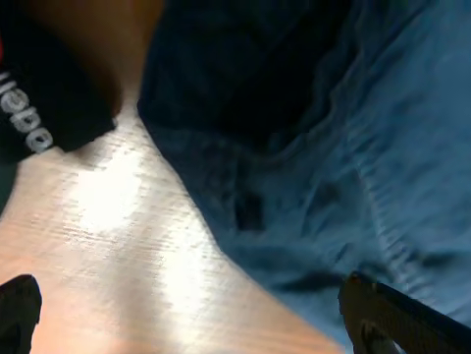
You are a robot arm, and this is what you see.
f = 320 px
Q: which direction should the robot hand go, and how much, to face the shorts located at x=345, y=156 straight on
A: Approximately 6.9 centimetres right and 1.9 centimetres up.
Q: How far must I push the gripper forward so the fingertips line up with the shorts located at x=345, y=156?
A: Estimated 5.9 centimetres.
